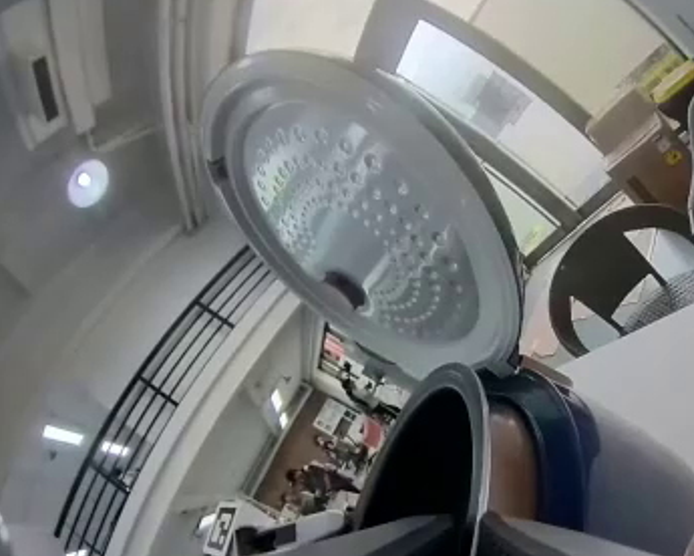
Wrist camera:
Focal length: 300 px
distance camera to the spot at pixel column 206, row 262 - 622 centimetres
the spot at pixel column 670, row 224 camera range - 63 centimetres
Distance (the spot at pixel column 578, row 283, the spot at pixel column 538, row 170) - 274 centimetres
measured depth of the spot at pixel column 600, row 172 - 254 centimetres
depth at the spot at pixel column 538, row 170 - 300 centimetres
